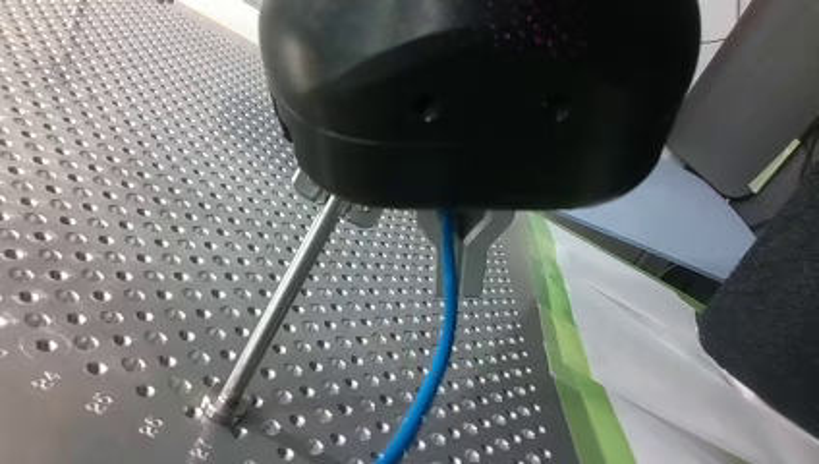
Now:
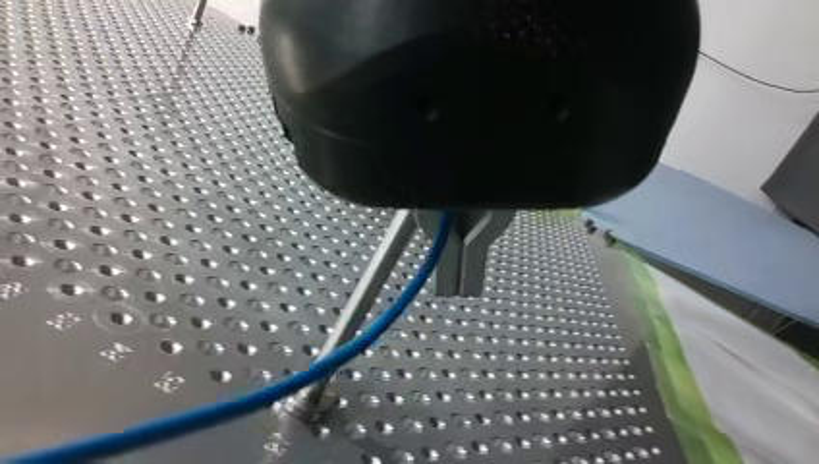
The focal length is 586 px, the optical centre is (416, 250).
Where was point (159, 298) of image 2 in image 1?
[80, 320]
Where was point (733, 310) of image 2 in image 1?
[624, 257]
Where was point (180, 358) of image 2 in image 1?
[106, 378]
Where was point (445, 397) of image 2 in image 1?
[353, 383]
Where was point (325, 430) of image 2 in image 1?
[244, 430]
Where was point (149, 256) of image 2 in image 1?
[67, 275]
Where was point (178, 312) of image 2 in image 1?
[100, 331]
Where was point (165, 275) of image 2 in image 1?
[83, 294]
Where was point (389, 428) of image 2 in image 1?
[301, 420]
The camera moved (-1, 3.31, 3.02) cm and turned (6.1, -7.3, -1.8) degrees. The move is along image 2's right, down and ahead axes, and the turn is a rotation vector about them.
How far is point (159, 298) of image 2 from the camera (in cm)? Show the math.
Match in image 1: (80, 320)
Lens distortion: small
Without the rotation = (80, 320) rotated by (-6.1, 7.3, 1.8) degrees = (165, 369)
Parallax in y = 369 - 298 = 71 px
Pixels from centre = 369 - 250 = 119 px
Depth = (focal length * move down - pixels from centre * move ahead) / parallax = (586 * 3.31 - 119 * 3.02) / 71 = (1939.66 - 359.38) / 71 = 1580.28 / 71 = 22.3 cm
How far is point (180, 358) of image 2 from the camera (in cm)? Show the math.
Match in image 1: (106, 378)
Lens distortion: small
Without the rotation = (106, 378) rotated by (-6.1, 7.3, 1.8) degrees = (184, 427)
Parallax in y = 427 - 358 = 69 px
Pixels from centre = 427 - 250 = 177 px
Depth = (focal length * move down - pixels from centre * move ahead) / parallax = (586 * 3.31 - 177 * 3.02) / 69 = (1939.66 - 534.54) / 69 = 1405.12 / 69 = 20.4 cm
